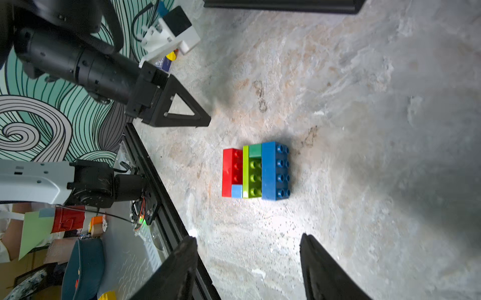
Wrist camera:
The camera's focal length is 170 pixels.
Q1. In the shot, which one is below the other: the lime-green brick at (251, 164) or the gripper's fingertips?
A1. the gripper's fingertips

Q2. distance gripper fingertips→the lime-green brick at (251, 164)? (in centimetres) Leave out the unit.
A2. 11.9

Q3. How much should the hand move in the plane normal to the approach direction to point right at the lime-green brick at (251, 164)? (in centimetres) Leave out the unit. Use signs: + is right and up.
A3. (0.7, -2.2)

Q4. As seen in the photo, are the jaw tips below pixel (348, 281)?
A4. no

